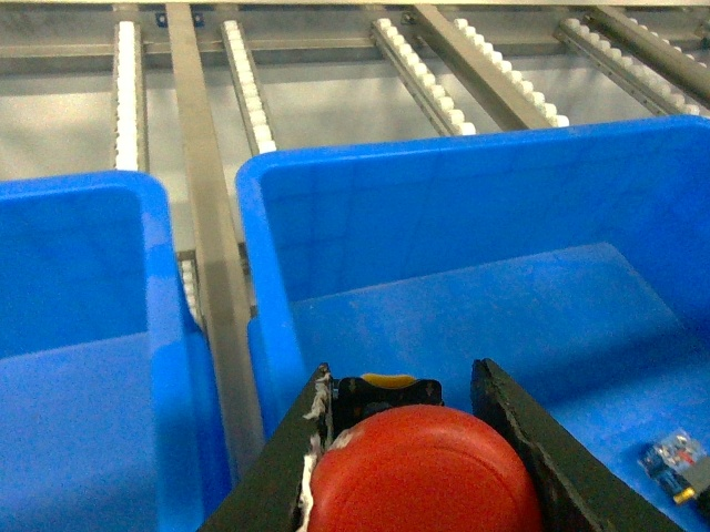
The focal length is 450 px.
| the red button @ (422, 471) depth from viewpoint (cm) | 6.8 |
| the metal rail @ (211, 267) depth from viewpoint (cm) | 40.8 |
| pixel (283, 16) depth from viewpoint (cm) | 81.6 |
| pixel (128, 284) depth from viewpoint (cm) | 31.6 |
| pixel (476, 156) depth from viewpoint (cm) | 33.5 |
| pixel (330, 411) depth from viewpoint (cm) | 7.9 |
